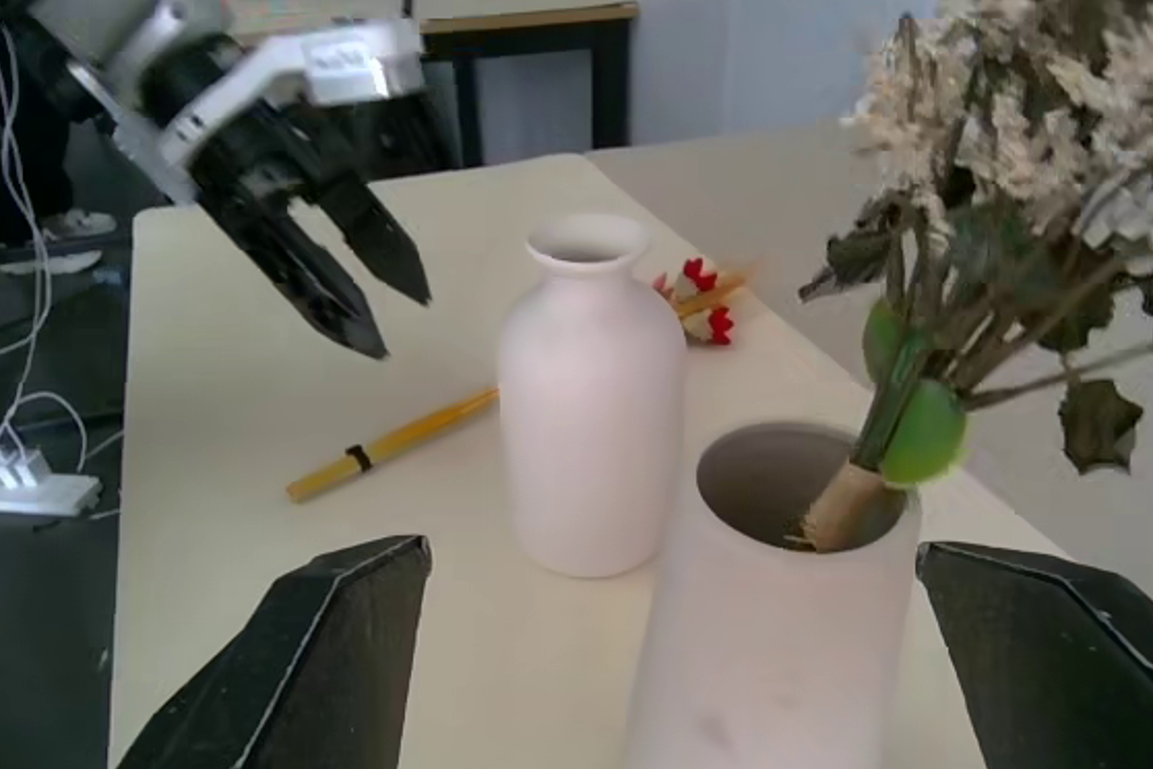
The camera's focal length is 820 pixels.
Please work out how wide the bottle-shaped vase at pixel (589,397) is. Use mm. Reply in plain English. The bottle-shaped vase at pixel (589,397) is roughly 73 mm across.
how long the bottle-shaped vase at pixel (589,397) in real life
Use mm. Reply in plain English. The longest visible dimension of the bottle-shaped vase at pixel (589,397) is 151 mm.
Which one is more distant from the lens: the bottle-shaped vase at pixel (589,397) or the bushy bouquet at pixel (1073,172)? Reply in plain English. For the bottle-shaped vase at pixel (589,397) versus the bushy bouquet at pixel (1073,172), the deeper object is the bottle-shaped vase.
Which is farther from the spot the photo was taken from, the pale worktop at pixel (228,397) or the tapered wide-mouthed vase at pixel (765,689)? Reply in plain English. Comparing the pale worktop at pixel (228,397) with the tapered wide-mouthed vase at pixel (765,689), the object at greater depth is the pale worktop.
